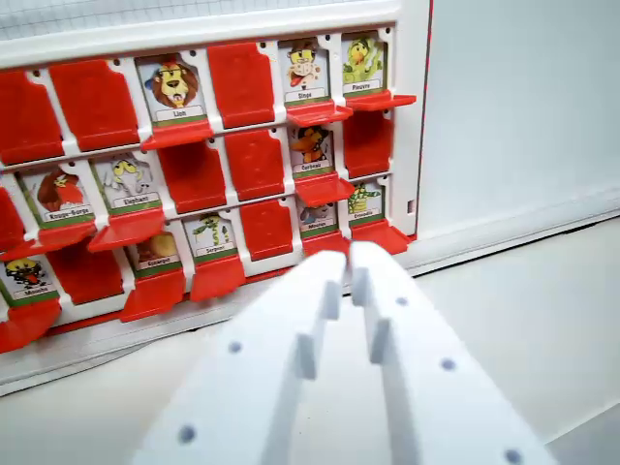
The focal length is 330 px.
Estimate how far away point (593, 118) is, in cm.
24.4
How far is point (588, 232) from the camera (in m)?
0.265
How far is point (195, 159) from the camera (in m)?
0.166
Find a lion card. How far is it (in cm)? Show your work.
Pixel: (170, 84)
Opposite edges: (144, 94), (199, 81)
Span in the image = √((199 - 144)² + (94 - 81)²) = 57 px
Actual span ≈ 2.5 cm
Depth = focal length × actual span / span in the image = 330 × 2.5 / 57 = 14.5 cm
